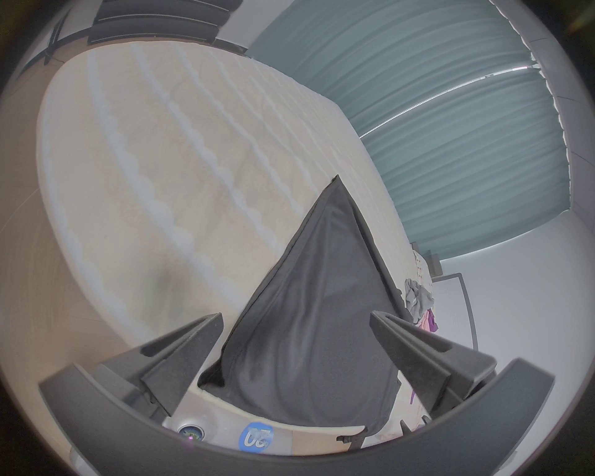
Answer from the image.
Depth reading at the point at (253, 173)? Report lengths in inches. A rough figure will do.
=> 8 inches
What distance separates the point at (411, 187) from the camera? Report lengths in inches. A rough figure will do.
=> 53 inches
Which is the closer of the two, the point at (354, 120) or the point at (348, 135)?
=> The point at (348, 135)
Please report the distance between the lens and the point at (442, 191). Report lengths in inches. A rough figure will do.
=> 47 inches
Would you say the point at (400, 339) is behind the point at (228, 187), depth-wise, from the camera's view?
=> No
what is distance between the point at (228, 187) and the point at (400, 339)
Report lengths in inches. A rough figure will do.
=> 8 inches
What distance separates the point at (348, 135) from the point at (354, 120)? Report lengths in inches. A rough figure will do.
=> 30 inches
